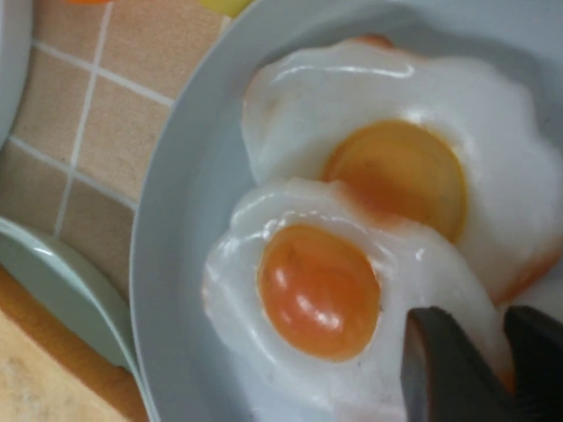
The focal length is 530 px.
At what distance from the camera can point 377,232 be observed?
122 millimetres

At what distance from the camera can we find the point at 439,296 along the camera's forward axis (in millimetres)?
116

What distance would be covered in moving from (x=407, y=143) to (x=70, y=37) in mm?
134

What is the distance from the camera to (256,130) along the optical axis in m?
0.145

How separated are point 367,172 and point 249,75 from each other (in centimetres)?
4.6

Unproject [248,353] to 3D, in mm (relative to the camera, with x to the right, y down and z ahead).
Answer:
(-9, 39, 144)

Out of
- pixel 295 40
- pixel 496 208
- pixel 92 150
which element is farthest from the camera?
pixel 92 150

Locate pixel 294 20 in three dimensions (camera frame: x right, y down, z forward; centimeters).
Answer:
(0.3, -5.0, 14.1)

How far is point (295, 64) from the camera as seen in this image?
0.454ft

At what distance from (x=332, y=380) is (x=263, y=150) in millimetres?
62

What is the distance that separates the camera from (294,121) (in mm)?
140

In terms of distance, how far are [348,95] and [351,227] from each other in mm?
33

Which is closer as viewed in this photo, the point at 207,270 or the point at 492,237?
the point at 492,237

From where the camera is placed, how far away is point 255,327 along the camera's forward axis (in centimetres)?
14.1

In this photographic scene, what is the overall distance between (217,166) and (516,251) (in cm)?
8.6

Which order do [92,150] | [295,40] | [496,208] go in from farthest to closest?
[92,150], [295,40], [496,208]

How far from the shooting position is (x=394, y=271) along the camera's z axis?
121mm

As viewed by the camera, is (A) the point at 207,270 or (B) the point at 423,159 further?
(A) the point at 207,270

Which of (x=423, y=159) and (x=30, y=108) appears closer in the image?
(x=423, y=159)

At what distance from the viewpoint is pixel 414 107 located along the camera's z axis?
0.127 m

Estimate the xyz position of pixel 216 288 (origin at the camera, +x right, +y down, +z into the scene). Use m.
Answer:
(-0.018, 0.021, 0.146)

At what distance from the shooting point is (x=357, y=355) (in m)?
0.128
